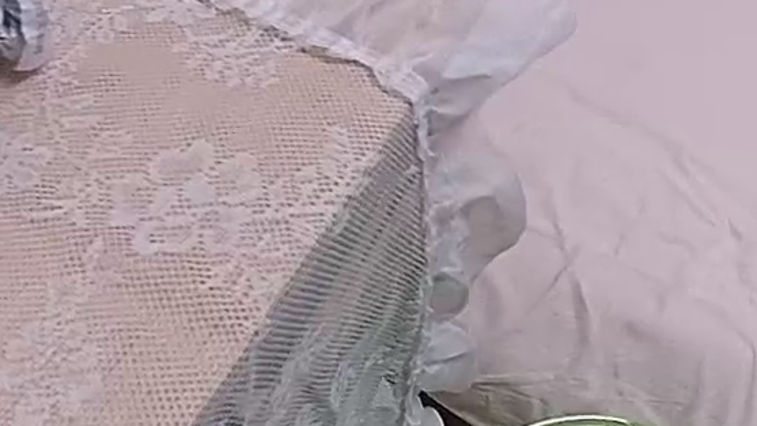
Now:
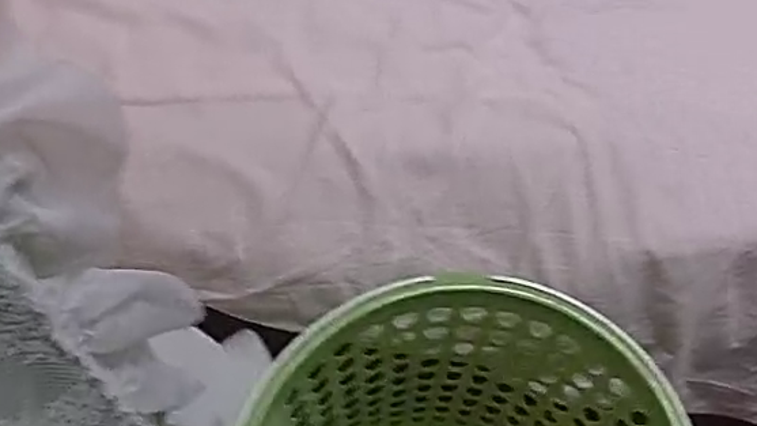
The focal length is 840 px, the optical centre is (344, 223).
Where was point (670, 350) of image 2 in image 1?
out of view
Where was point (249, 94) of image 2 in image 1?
hidden
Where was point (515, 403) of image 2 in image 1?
out of view
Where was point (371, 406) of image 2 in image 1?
out of view
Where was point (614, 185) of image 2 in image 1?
out of view
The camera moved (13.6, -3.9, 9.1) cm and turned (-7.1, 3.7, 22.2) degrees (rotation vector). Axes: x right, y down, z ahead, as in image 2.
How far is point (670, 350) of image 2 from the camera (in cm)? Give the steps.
Match in image 1: out of view, so can't triangulate
Estimated depth: about 57.0 cm
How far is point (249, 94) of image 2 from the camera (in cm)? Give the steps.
Match in image 1: hidden, so can't triangulate
Estimated depth: about 58.2 cm
